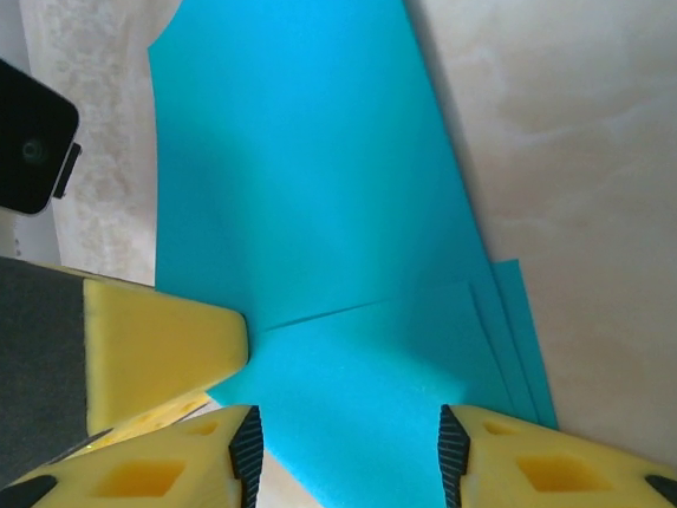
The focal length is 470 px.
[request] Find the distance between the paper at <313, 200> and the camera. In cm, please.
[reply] 12.0 cm or so.
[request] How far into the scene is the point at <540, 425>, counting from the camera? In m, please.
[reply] I'd say 0.078 m.
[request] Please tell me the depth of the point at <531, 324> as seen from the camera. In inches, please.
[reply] 3.2 in.
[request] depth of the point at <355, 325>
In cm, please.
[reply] The depth is 11.7 cm.
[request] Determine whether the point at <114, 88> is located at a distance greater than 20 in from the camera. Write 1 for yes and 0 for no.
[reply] 0
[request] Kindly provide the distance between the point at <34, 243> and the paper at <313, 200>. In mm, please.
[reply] Just about 558 mm.
